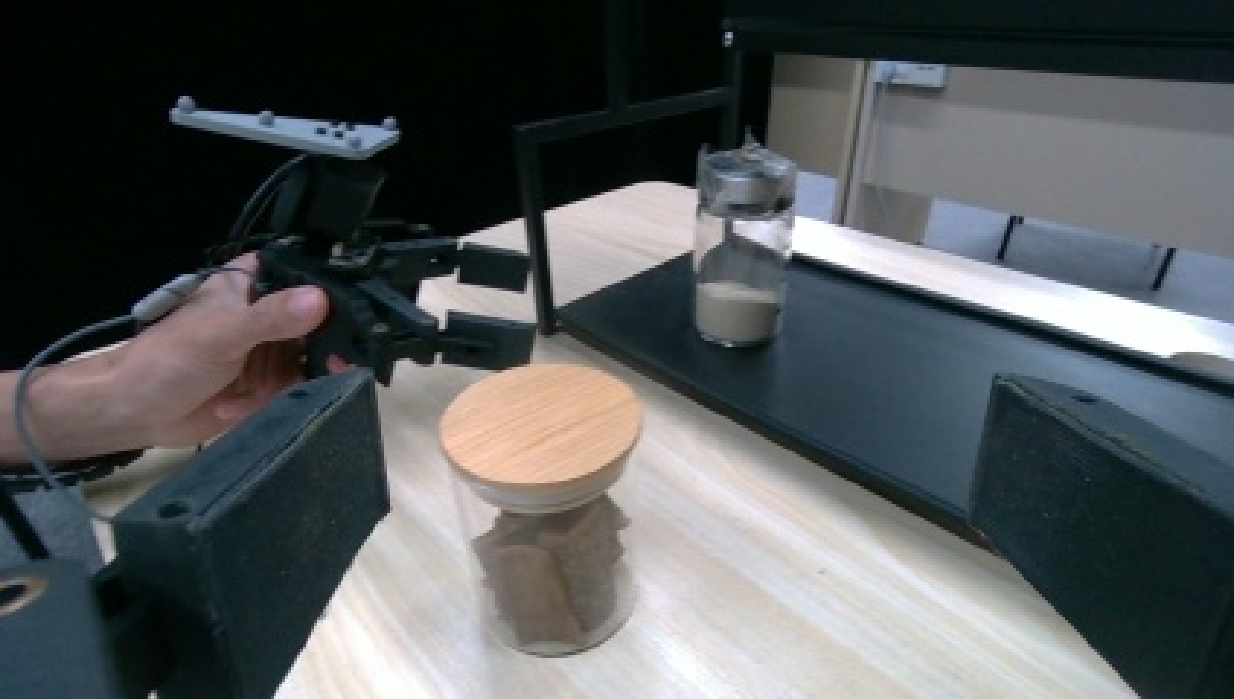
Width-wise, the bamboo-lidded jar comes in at 5.2cm.
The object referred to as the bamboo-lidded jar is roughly 10.4cm long.
